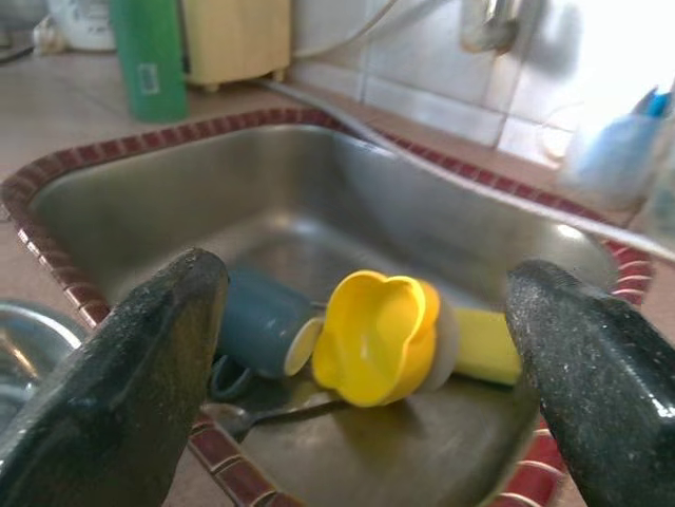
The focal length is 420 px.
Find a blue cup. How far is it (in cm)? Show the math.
Position in the image: (270, 327)
Edges: (242, 366), (284, 285)
Span in pixels = sqrt((284 - 242)^2 + (366 - 285)^2) = 91 px
True span ≈ 7.6 cm
Distance from the camera = focal length * true span / span in pixels = 420 * 7.6 / 91 = 35.1 cm
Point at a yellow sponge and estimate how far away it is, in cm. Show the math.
Position in the image: (488, 358)
Edges: (486, 381), (489, 312)
Span in pixels = sqrt((489 - 486)^2 + (381 - 312)^2) = 69 px
True span ≈ 6.6 cm
Distance from the camera = focal length * true span / span in pixels = 420 * 6.6 / 69 = 40.2 cm
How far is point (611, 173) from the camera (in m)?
0.337
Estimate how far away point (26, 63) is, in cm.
59.6
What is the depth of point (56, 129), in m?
0.407
